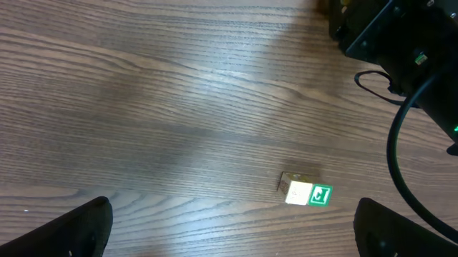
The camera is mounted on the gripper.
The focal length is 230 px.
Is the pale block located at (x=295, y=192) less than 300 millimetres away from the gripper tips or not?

yes

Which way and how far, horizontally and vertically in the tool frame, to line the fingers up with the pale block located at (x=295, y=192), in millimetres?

right by 82 millimetres, down by 126 millimetres

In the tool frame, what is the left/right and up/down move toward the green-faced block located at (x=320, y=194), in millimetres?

right by 116 millimetres, down by 135 millimetres

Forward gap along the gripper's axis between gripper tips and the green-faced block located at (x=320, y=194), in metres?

0.160 metres

